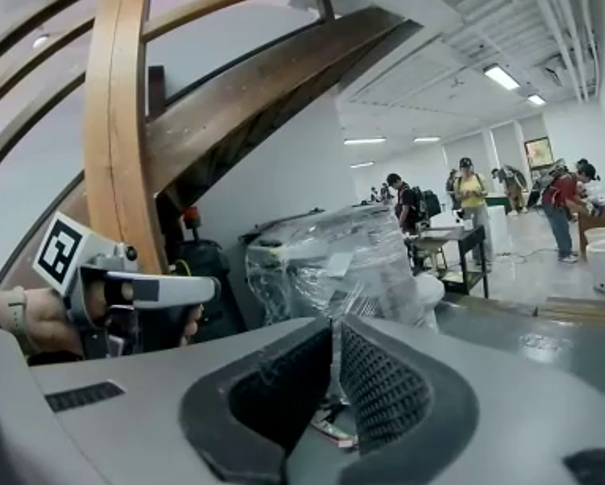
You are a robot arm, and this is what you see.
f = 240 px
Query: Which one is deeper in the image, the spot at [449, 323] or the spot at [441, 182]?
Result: the spot at [441, 182]
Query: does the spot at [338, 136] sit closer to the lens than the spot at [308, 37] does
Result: no
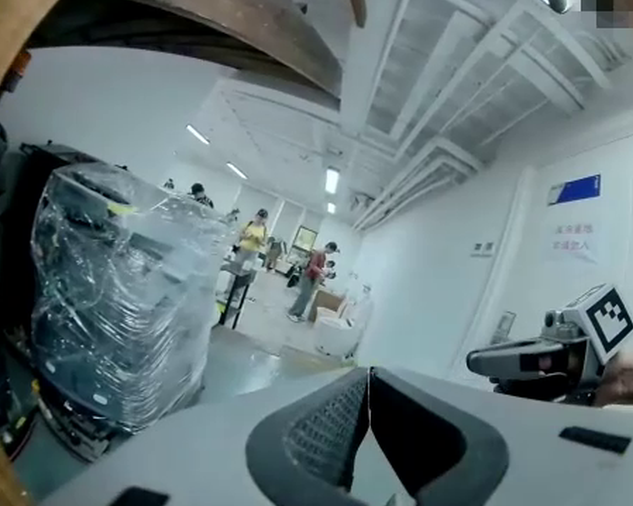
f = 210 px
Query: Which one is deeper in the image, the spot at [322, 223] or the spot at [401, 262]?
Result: the spot at [322, 223]
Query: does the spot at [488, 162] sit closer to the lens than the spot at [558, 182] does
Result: no
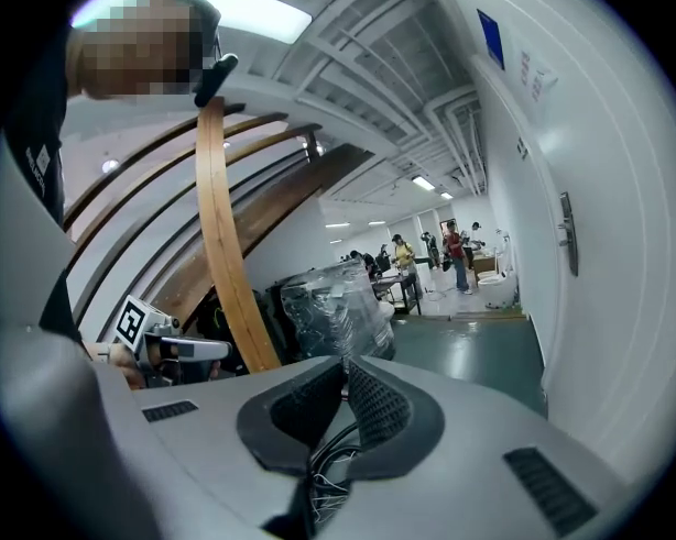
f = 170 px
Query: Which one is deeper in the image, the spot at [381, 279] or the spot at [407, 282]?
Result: the spot at [381, 279]
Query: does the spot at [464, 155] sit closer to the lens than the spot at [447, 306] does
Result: yes
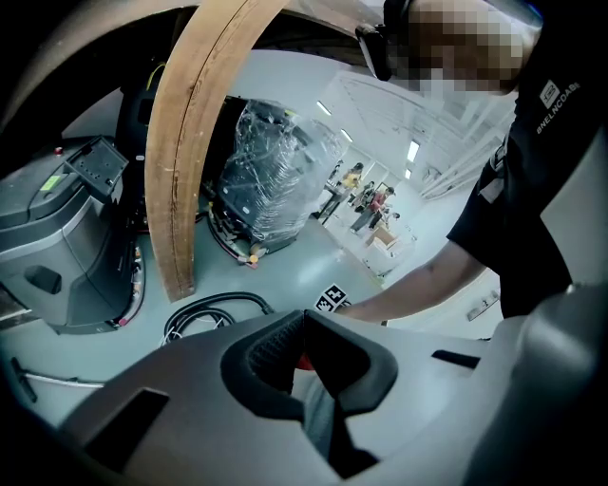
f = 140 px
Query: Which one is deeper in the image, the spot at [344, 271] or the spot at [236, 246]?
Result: the spot at [344, 271]
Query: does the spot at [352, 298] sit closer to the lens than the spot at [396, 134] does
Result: yes
